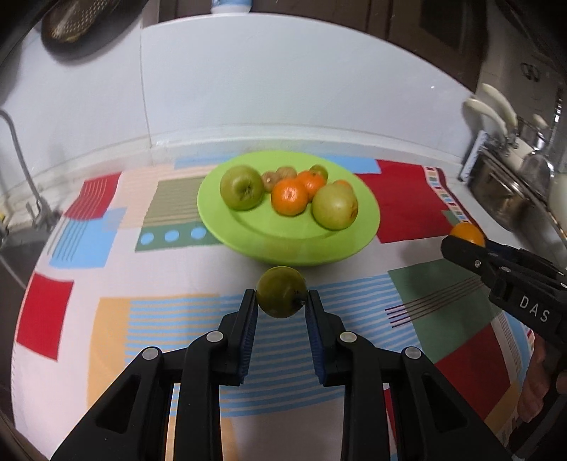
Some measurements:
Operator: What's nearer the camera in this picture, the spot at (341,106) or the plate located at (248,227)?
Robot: The plate located at (248,227)
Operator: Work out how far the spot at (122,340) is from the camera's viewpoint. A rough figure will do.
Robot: 13 centimetres
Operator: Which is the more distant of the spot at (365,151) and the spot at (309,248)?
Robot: The spot at (365,151)
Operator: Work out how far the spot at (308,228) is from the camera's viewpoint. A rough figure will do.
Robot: 23 centimetres
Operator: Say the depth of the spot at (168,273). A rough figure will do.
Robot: 18 centimetres
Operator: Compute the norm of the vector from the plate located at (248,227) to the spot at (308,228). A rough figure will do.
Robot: 6 centimetres
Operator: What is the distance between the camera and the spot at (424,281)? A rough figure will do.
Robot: 20 centimetres
